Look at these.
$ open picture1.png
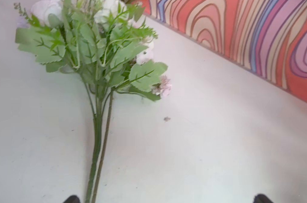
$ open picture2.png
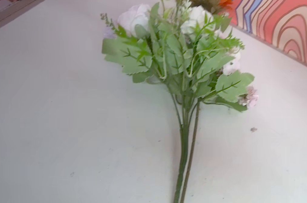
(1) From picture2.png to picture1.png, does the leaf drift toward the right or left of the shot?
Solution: left
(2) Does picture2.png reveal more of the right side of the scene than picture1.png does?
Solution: no
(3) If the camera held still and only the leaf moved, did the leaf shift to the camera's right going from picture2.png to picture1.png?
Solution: no
